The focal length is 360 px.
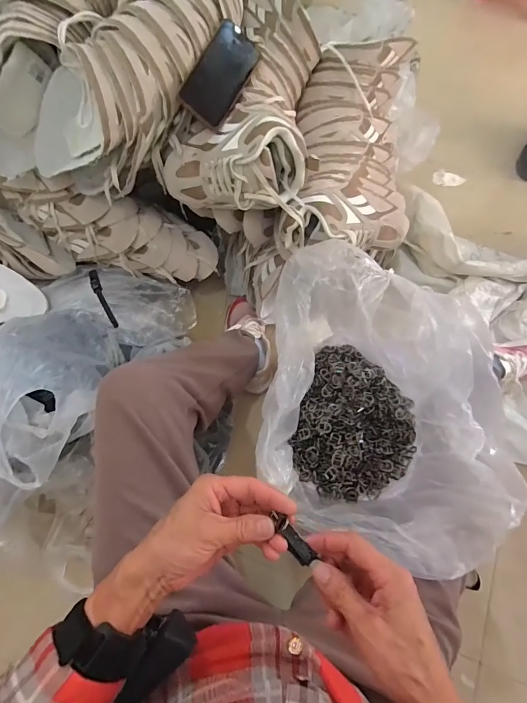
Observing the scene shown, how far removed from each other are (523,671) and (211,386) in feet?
2.71

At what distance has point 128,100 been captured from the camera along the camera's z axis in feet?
1.77

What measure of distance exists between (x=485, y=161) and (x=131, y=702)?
1.49m

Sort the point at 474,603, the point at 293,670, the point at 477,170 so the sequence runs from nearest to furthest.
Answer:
the point at 293,670 < the point at 474,603 < the point at 477,170

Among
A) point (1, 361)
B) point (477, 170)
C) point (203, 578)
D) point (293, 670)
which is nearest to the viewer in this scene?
point (293, 670)

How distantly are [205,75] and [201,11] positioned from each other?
0.09 metres

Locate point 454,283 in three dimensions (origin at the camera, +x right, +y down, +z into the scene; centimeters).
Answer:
(44.4, -15.8, 85.0)

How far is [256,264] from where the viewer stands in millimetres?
841

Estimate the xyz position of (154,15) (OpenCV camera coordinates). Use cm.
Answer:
(-15.8, -48.8, 53.0)

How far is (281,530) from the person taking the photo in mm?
299

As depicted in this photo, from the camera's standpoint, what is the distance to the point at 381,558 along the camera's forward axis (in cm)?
27.4

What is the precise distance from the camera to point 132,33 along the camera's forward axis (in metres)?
0.52

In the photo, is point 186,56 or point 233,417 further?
point 233,417

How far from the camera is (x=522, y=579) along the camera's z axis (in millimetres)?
742

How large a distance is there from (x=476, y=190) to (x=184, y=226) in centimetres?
92.3

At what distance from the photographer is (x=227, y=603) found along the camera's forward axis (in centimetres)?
41.3

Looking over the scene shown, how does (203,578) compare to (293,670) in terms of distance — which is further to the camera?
(203,578)

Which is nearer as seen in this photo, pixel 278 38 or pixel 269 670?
pixel 269 670

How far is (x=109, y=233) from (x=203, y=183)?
0.24 meters

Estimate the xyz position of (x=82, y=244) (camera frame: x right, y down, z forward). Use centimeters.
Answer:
(-37.8, -22.4, 76.2)

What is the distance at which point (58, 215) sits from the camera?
72.9 cm

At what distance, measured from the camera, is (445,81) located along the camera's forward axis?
123.9 cm

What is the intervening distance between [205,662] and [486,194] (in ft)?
4.33
